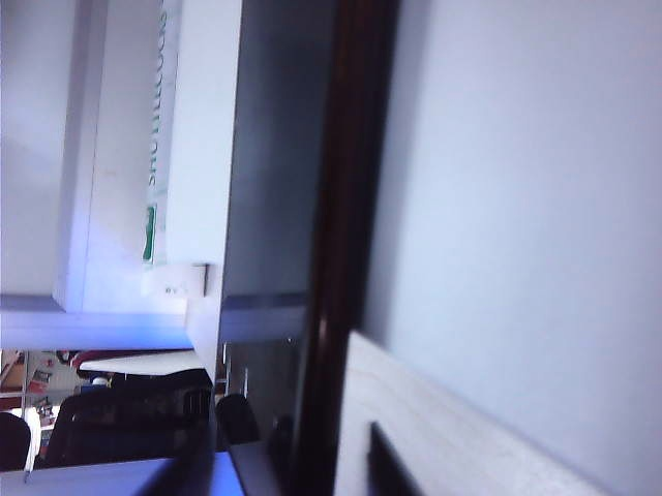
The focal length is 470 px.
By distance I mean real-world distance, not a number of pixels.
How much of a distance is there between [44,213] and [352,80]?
0.607 m

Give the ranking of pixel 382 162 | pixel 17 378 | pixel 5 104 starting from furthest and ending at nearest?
pixel 17 378
pixel 5 104
pixel 382 162

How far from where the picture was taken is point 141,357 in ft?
6.775

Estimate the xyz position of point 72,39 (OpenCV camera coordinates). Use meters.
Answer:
(-0.312, -0.245, 0.558)

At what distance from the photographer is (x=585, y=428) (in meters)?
0.040

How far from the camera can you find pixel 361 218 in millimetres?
78

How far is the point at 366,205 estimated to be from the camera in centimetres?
7.8

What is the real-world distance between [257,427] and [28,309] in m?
0.584

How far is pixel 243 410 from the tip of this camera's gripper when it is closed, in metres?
0.025

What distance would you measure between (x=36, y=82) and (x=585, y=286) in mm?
660

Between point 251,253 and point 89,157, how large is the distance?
54.9cm

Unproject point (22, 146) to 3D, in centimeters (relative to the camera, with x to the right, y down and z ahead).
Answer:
(-36.8, -11.8, 55.2)

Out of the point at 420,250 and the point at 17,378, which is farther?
the point at 17,378

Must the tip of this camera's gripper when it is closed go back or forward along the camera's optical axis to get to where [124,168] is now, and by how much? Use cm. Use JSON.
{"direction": "forward", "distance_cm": 49.3}

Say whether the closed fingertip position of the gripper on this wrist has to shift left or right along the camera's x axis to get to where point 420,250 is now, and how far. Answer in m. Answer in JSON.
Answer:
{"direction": "right", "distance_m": 0.020}

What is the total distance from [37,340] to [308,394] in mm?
623

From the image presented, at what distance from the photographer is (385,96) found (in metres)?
0.075

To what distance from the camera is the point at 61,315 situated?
0.584 metres

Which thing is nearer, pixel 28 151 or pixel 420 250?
pixel 420 250

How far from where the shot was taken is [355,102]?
0.076 meters

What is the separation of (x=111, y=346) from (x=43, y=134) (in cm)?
27.2

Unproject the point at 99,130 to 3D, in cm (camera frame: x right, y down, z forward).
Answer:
(-28.9, -14.1, 57.7)

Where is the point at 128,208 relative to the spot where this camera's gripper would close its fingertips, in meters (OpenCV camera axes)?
(-0.253, -0.085, 0.499)

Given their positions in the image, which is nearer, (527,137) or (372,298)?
(527,137)

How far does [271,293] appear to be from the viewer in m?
0.101

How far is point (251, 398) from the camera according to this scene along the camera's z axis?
110 mm

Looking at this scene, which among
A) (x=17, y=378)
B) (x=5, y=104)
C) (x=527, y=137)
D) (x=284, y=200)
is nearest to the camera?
(x=527, y=137)
